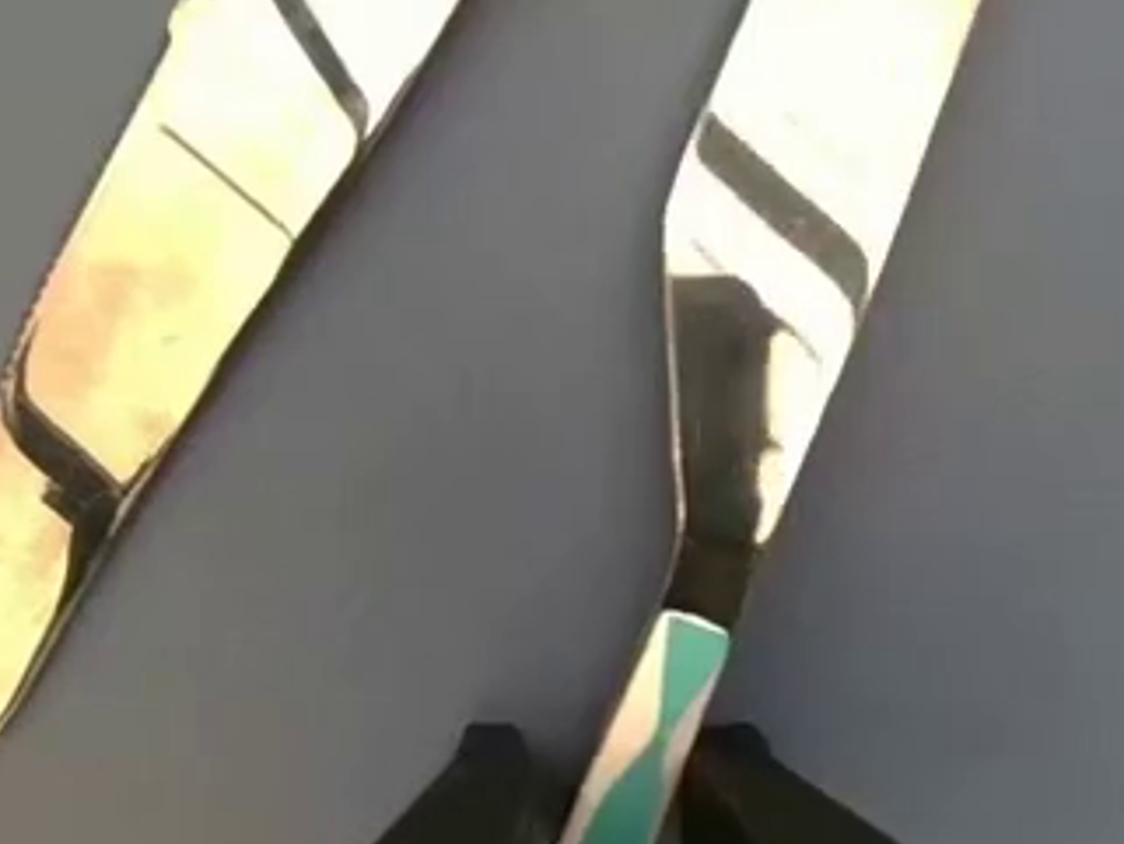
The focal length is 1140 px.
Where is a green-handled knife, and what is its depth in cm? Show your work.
Location: (299, 43)
Endpoints: (58, 264), (220, 362)
Size in pixels = √((220 - 58)² + (362 - 264)²) = 189 px
Real size ≈ 1.7 cm
Distance = focal length × real size / size in pixels = 1140 × 1.7 / 189 = 10.3 cm
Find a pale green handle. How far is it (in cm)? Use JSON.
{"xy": [611, 835], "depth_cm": 10.6}
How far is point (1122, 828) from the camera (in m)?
0.11
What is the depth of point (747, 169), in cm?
9.8
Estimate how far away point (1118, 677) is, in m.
0.11
